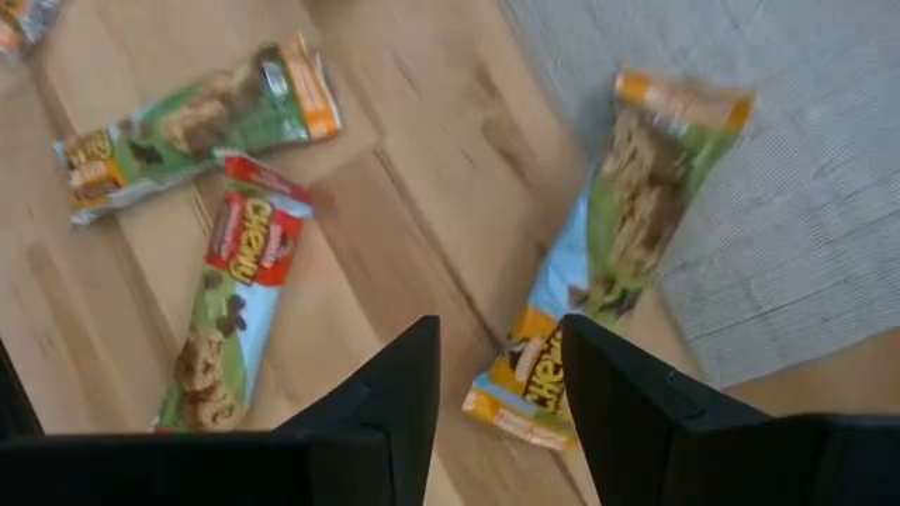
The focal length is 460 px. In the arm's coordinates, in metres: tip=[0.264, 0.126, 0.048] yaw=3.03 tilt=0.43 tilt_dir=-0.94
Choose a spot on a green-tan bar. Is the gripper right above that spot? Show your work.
Green-tan bar: pixel (605, 267)
Where the gripper would land: (529, 305)
Error right in the picture ~ 0.024 m
Error up in the picture ~ 0.013 m
Picture right, in the arm's axes = (cos(yaw), sin(yaw)) = (cos(3.03), sin(3.03)) = (-0.994, 0.111)
Picture up, in the arm's axes = (-sin(yaw), cos(yaw)) = (-0.111, -0.994)
Move = error right * picture right + error up * picture up = 0.024 * (-0.994, 0.111) + 0.013 * (-0.111, -0.994) = (-0.025, -0.010) m
New position = tip + move = (0.264, 0.126) + (-0.025, -0.010) = (0.239, 0.116) m
Distance to move = sqrt((-0.025)**2 + (-0.010)**2) = 0.027 m
Lined up (within 0.02 m)? 0.027 >= 0.02, so no
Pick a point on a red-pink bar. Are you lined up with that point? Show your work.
Red-pink bar: pixel (231, 304)
Where the gripper would land: (529, 305)
Error right in the picture ~ -0.114 m
Error up in the picture ~ -0.005 m
Picture right, in the arm's axes = (cos(yaw), sin(yaw)) = (cos(3.03), sin(3.03)) = (-0.994, 0.111)
Picture up, in the arm's axes = (-sin(yaw), cos(yaw)) = (-0.111, -0.994)
Move = error right * picture right + error up * picture up = -0.114 * (-0.994, 0.111) + (-0.005) * (-0.111, -0.994) = (0.114, -0.008) m
New position = tip + move = (0.264, 0.126) + (0.114, -0.008) = (0.378, 0.118) m
Distance to move = sqrt(0.114**2 + (-0.008)**2) = 0.114 m
Lined up (within 0.02 m)? 0.114 >= 0.02, so no
